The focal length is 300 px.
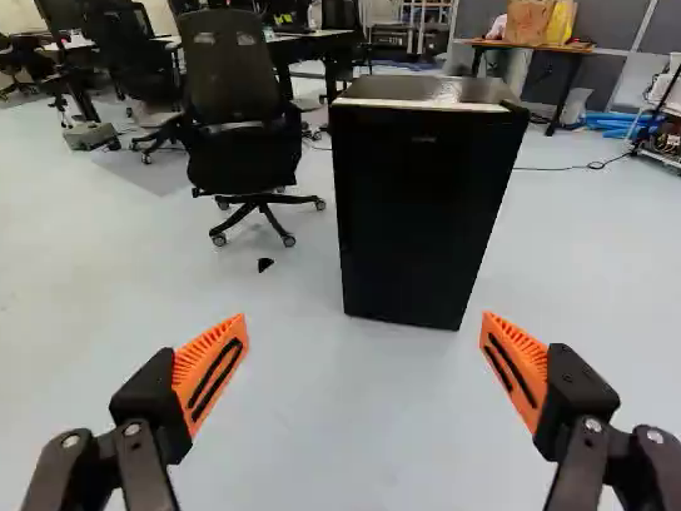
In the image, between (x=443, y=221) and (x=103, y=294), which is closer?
(x=443, y=221)

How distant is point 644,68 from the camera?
7.661 feet

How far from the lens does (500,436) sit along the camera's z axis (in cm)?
83.8

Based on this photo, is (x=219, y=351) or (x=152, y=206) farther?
(x=152, y=206)

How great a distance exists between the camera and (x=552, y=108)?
285.0cm

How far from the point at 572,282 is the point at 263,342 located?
1356 millimetres

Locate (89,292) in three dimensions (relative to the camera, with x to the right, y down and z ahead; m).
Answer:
(-1.124, 0.167, 1.417)

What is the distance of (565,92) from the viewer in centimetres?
249.1

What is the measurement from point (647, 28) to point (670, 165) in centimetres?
120.7

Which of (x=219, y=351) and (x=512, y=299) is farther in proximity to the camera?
(x=512, y=299)

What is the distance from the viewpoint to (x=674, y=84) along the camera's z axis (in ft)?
5.966

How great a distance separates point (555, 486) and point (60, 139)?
169.65 inches

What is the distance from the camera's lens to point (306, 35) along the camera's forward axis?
2.161 meters

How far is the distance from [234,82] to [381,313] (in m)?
1.138

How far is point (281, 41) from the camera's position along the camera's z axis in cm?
204.1

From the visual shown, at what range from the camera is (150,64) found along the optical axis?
2.039 m

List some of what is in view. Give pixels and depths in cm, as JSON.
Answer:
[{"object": "black fridge", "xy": [422, 212], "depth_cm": 82.3}, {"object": "office chair", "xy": [238, 124], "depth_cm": 150.6}]

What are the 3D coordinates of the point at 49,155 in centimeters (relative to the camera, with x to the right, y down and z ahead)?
(-257.8, -88.5, 279.3)
